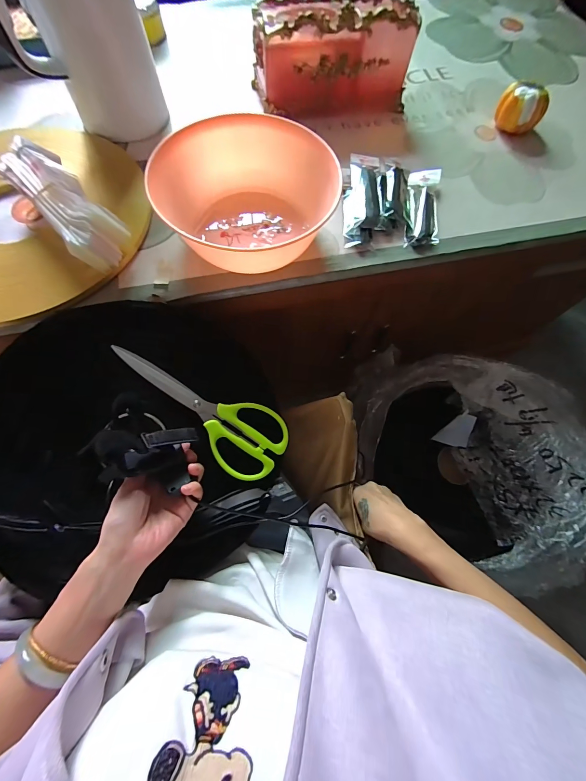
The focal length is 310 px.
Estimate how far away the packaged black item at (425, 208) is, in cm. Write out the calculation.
Edge pixels: (424, 170), (420, 247)
True span across the line of sight ≈ 12.4 cm
Apparent span = √((424 - 420)² + (247 - 170)²) = 77 px
Depth = focal length × true span / apparent span = 310 × 12.4 / 77 = 49.9 cm
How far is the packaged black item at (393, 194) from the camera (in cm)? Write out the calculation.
Edge pixels: (392, 164), (389, 232)
True span across the line of sight ≈ 10.9 cm
Apparent span = √((392 - 389)² + (232 - 164)²) = 68 px
Depth = focal length × true span / apparent span = 310 × 10.9 / 68 = 49.7 cm
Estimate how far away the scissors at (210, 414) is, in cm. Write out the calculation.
Edge pixels: (114, 352), (284, 422)
True span across the line of sight ≈ 23.8 cm
Apparent span = √((284 - 114)² + (422 - 352)²) = 184 px
Depth = focal length × true span / apparent span = 310 × 23.8 / 184 = 40.1 cm
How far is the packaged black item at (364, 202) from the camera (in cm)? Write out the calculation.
Edge pixels: (362, 156), (361, 246)
True span across the line of sight ≈ 14.2 cm
Apparent span = √((362 - 361)² + (246 - 156)²) = 90 px
Depth = focal length × true span / apparent span = 310 × 14.2 / 90 = 48.9 cm
